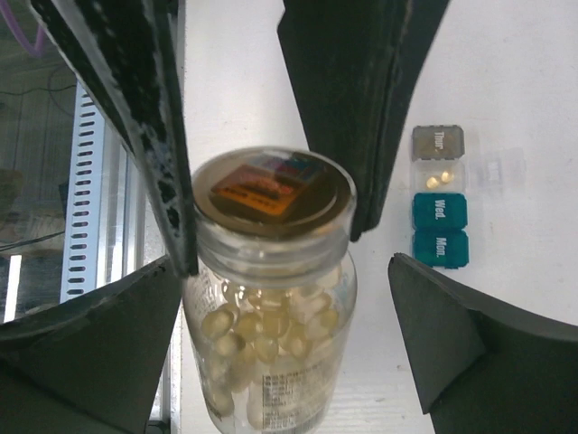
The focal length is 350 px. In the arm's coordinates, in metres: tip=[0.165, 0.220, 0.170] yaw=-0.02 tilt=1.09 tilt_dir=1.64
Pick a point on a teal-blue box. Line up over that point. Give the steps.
Teal-blue box: pixel (434, 210)
Where the gripper would land: (286, 261)
Offset right in the image ~ 0.093 m
Offset up in the image ~ 0.049 m
Image right, in the arm's axes = (cos(yaw), sin(yaw)) = (cos(-0.02), sin(-0.02)) = (1.000, -0.020)
Image up, in the arm's axes = (-sin(yaw), cos(yaw)) = (0.020, 1.000)
Move = offset right * image right + offset up * image up = 0.093 * (1.000, -0.020) + 0.049 * (0.020, 1.000) = (0.094, 0.047) m
New position = tip + move = (0.165, 0.220) + (0.094, 0.047) = (0.259, 0.267) m
Distance to move = sqrt(0.094**2 + 0.047**2) = 0.105 m
Lined up to begin with (within 0.02 m)? 0.105 >= 0.02, so no
